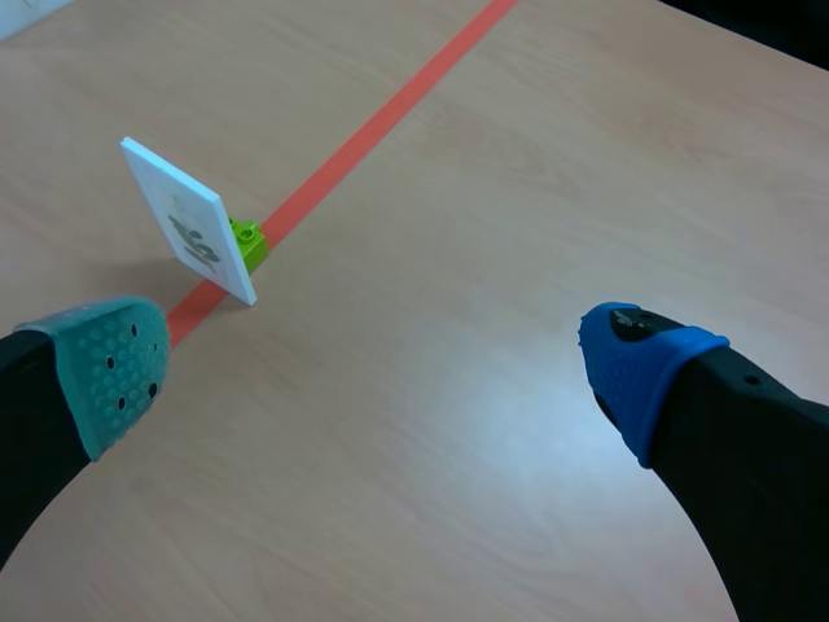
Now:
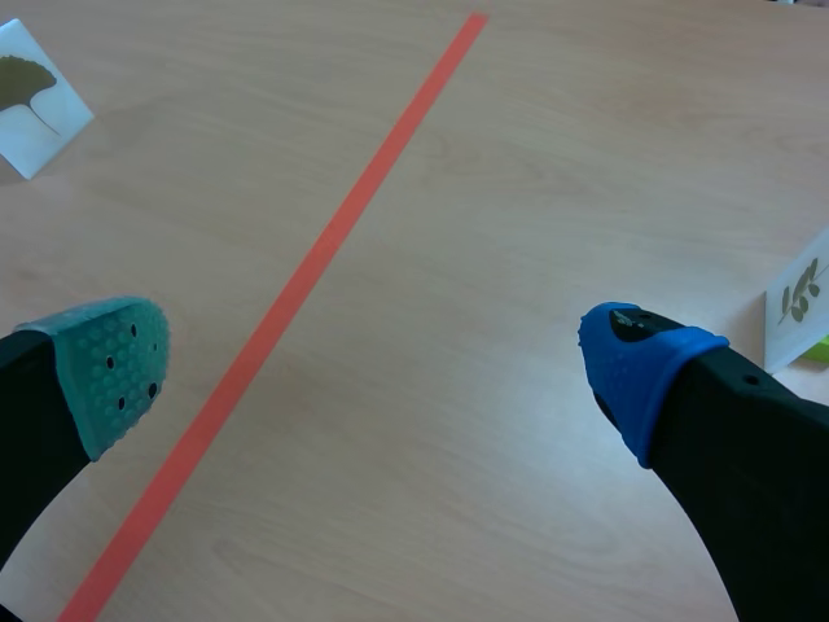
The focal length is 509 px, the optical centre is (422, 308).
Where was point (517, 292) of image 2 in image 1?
[497, 281]
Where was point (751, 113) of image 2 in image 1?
[752, 155]
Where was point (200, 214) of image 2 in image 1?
[179, 132]
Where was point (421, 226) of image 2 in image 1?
[412, 195]
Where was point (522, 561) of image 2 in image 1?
[455, 551]
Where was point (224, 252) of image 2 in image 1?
[199, 178]
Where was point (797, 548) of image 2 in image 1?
on the gripper
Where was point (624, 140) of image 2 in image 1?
[629, 154]
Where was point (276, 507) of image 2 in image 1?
[208, 455]
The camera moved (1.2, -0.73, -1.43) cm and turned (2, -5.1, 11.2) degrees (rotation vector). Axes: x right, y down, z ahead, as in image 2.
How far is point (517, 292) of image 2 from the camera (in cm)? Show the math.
In image 1: (497, 281)
Lens distortion: small
Without the rotation = (497, 281) rotated by (-2, 5.1, -11.2) degrees = (538, 280)
Parallax in x = 538 - 517 = 21 px
Pixels from centre = 538 - 422 = 116 px
Depth = (focal length * move right - pixels from centre * move ahead) / parallax = (509 * 1.2 - 116 * (-1.43)) / 21 = (610.8 - (-165.88)) / 21 = 776.68 / 21 = 37.0 cm
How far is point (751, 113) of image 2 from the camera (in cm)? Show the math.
In image 1: (752, 155)
Lens distortion: small
Without the rotation = (752, 155) rotated by (-2, 5.1, -11.2) degrees = (778, 97)
Parallax in x = 778 - 751 = 27 px
Pixels from centre = 778 - 422 = 356 px
Depth = (focal length * move right - pixels from centre * move ahead) / parallax = (509 * 1.2 - 356 * (-1.43)) / 27 = (610.8 - (-509.08)) / 27 = 1119.88 / 27 = 41.5 cm
